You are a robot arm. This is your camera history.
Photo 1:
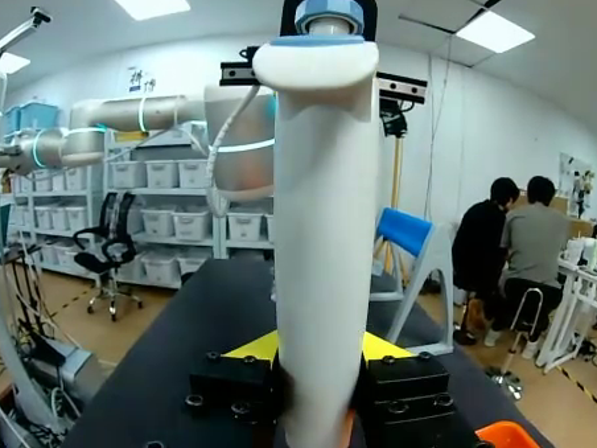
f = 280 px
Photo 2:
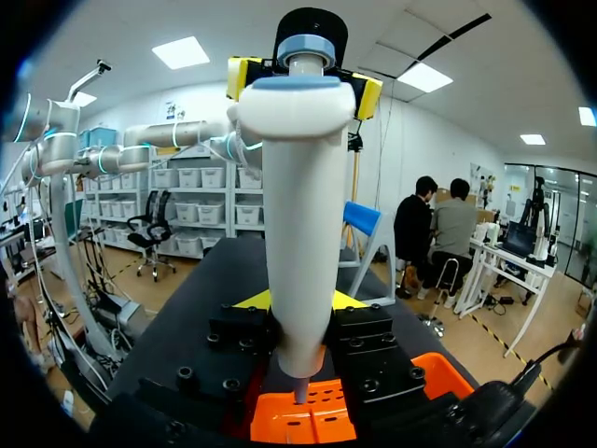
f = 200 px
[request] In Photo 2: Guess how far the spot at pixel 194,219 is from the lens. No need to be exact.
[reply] The spot at pixel 194,219 sits about 2.1 m away.
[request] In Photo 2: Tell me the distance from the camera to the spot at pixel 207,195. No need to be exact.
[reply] Approximately 2.4 m.
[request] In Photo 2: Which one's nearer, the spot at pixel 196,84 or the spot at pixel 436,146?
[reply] The closer one is the spot at pixel 196,84.
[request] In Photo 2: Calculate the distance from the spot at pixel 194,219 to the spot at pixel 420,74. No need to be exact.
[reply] About 3.4 m apart.
